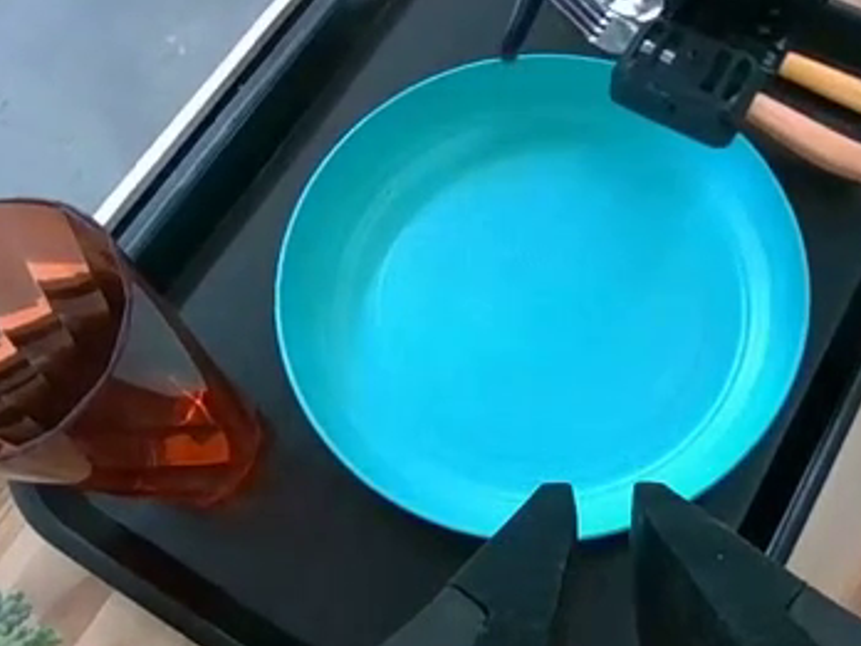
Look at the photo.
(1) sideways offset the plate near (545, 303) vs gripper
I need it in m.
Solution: 0.007 m to the left.
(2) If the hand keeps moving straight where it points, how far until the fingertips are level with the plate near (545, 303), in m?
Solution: 0.303 m.
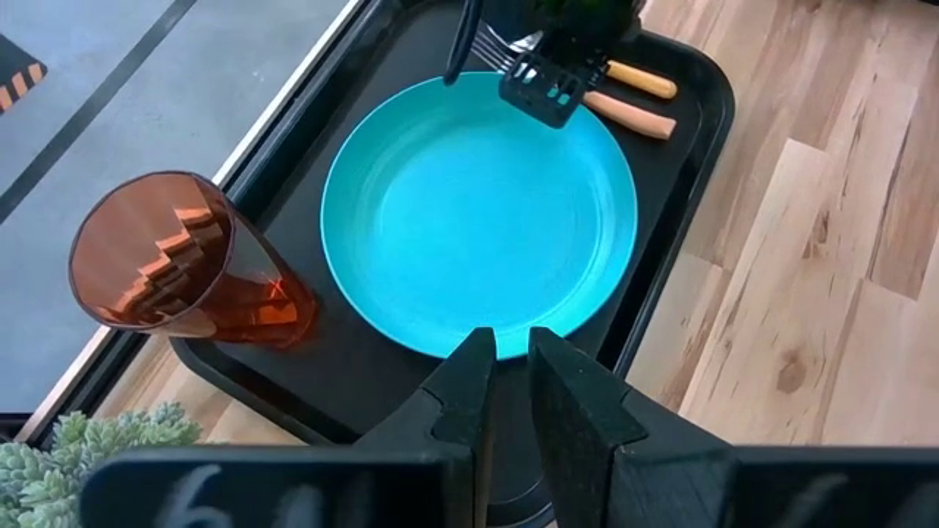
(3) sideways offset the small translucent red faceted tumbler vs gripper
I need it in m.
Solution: 0.199 m to the left.
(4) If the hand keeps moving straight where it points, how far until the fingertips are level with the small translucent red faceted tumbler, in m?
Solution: 0.189 m.
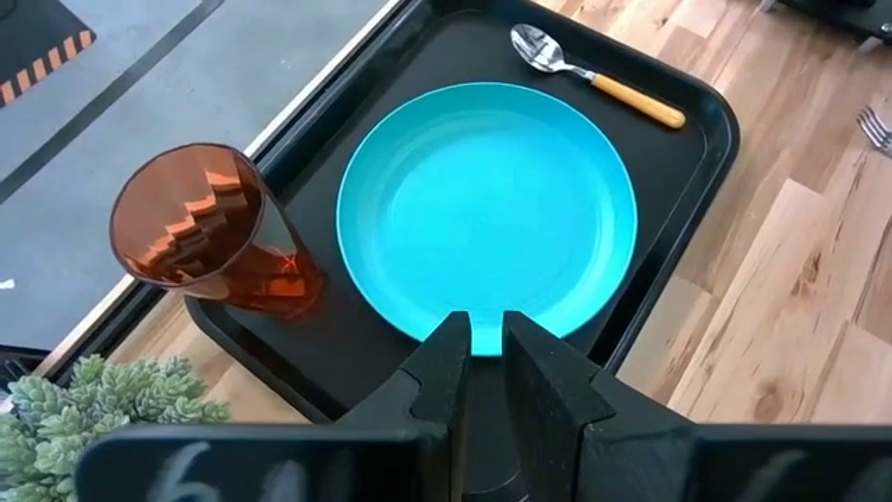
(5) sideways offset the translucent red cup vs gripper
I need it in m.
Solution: 0.176 m to the left.
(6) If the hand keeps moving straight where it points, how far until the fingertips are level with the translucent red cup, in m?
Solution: 0.199 m.
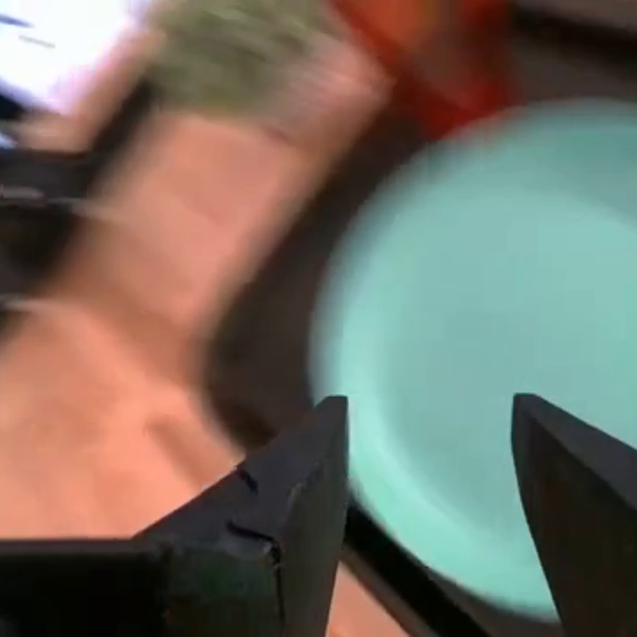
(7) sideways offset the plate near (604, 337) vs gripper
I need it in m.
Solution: 0.106 m to the right.
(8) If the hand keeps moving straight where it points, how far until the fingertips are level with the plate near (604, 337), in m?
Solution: 0.185 m.
